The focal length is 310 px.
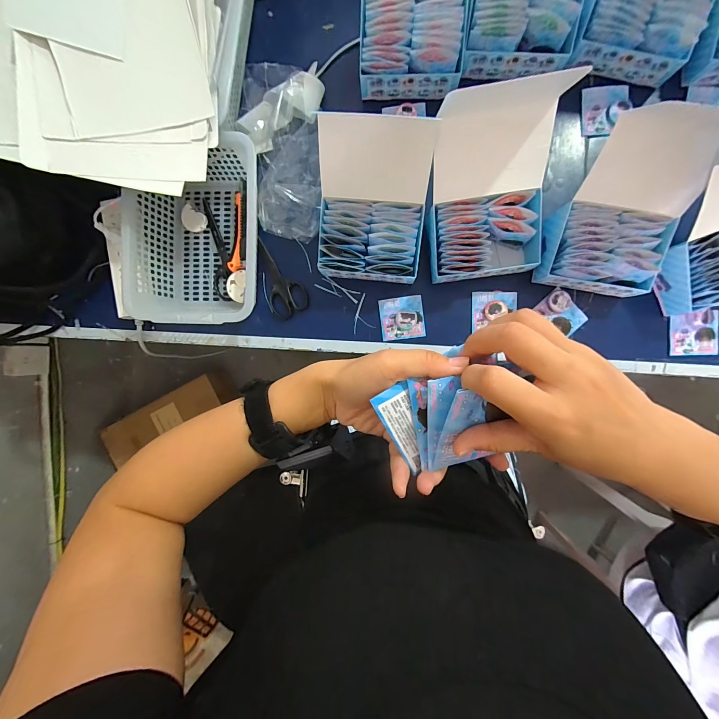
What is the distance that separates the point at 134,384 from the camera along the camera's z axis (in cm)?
138.5

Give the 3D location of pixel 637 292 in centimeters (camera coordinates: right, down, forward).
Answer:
(39.8, -9.7, 45.0)

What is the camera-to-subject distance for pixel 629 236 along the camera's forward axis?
0.428 metres

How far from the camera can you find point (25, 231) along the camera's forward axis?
18.25 inches

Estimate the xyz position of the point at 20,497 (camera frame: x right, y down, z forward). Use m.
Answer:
(-1.056, 0.430, 0.976)

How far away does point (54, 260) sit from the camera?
521 mm

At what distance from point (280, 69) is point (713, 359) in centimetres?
78.7

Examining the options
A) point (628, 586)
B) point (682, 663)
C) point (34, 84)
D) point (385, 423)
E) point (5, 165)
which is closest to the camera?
point (385, 423)

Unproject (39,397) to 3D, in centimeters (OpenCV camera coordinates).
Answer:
(-99.3, 11.7, 97.4)

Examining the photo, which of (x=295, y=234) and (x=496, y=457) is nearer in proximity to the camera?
(x=496, y=457)

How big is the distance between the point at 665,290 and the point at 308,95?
23.95 inches

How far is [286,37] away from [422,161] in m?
0.369

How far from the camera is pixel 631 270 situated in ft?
1.415

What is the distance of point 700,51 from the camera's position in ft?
1.422

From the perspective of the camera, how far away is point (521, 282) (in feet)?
1.615

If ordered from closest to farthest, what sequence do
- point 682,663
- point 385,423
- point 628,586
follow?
point 385,423, point 682,663, point 628,586

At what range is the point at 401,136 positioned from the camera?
389 mm

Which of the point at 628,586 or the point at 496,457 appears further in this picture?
the point at 628,586

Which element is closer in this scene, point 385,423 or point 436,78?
point 385,423

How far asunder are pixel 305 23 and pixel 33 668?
31.68 inches

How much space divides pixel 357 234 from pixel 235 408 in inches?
12.62

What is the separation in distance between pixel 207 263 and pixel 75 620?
1.567ft

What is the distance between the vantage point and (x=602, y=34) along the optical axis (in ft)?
1.393
